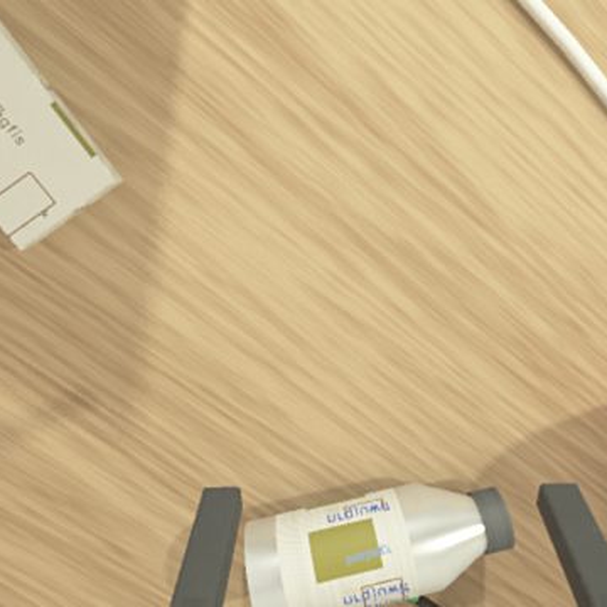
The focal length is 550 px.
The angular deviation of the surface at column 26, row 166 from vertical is 90°.
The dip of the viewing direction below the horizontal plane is 77°.
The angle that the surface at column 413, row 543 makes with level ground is 32°.
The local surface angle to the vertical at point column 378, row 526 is 33°.
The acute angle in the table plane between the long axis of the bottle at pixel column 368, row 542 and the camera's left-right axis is 11°.
